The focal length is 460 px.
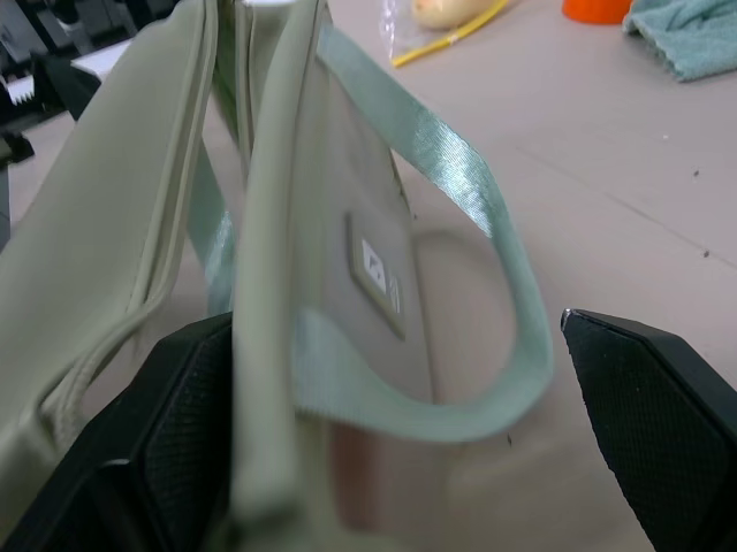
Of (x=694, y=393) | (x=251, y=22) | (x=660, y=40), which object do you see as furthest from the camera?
(x=660, y=40)

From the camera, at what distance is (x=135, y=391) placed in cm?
6.2

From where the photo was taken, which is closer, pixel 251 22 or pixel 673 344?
pixel 673 344

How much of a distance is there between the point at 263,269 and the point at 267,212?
0.014 meters

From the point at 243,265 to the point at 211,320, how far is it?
0.011 m

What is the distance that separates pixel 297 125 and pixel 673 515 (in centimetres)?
10.3

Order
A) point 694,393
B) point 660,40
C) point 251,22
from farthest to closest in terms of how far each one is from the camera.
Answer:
1. point 660,40
2. point 251,22
3. point 694,393

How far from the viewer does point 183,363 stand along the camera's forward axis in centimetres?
6.6

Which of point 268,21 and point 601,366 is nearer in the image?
point 601,366

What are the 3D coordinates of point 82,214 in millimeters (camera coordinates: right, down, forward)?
(-65, -14, 104)

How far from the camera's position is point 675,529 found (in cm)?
6.6

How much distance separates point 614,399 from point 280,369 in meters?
0.060

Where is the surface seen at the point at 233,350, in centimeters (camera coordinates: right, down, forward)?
(-2.2, 1.3, 7.6)

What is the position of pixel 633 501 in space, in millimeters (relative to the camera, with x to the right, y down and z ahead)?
(46, 39, 77)

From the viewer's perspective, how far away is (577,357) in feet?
0.322

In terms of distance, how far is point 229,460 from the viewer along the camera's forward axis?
73mm

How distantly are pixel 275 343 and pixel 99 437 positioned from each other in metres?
0.028

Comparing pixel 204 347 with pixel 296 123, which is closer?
pixel 204 347

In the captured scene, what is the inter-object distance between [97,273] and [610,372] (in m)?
0.101

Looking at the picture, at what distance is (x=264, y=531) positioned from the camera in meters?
0.066

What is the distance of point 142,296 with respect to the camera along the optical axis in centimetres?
8.4

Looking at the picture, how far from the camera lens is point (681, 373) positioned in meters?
0.067

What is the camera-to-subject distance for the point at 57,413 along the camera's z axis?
0.224 ft
